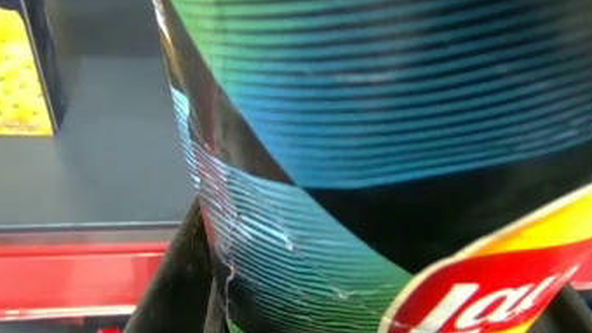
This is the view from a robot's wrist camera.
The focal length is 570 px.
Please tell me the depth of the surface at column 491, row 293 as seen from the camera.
0.059 m.

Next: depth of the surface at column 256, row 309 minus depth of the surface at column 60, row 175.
-0.217 m.

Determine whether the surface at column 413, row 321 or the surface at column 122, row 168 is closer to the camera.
The surface at column 413, row 321.

